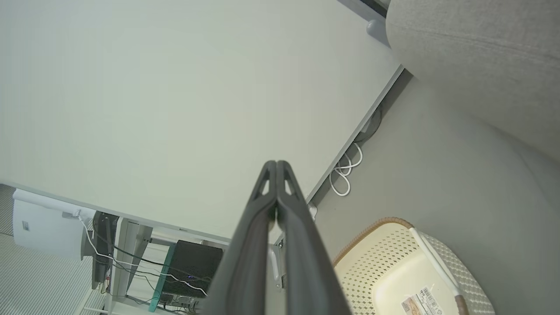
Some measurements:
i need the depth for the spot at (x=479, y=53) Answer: About 18.9 cm
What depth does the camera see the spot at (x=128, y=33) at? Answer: About 51.8 cm
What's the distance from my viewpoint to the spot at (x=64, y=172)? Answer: About 69.2 cm
